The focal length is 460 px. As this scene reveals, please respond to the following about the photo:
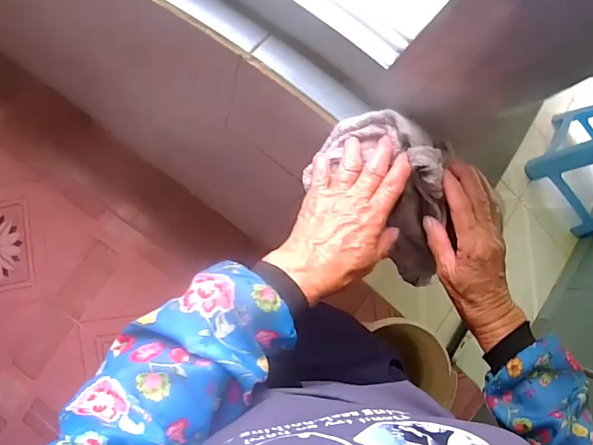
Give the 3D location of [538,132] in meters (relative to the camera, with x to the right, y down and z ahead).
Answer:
(0.833, -0.342, 1.422)

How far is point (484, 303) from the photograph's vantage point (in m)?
0.40

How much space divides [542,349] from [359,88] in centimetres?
30.1

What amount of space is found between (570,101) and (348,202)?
4.915 feet

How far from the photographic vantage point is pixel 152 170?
3.898ft

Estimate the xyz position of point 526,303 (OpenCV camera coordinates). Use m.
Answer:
(0.739, 0.221, 1.328)

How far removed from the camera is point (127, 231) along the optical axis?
1186 millimetres

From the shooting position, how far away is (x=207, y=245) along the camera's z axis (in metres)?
1.23

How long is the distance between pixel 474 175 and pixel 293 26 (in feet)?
0.74

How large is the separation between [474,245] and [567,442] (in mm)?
195

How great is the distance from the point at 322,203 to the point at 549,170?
119.7 centimetres

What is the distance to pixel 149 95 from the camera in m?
1.13

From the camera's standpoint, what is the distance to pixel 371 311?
4.131 feet

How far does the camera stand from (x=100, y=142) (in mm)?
1138

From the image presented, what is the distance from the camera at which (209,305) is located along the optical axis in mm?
319

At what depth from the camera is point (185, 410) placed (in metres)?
0.28

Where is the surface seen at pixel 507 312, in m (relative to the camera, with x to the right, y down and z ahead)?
(0.203, 0.076, 0.403)

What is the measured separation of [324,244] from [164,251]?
0.91 m
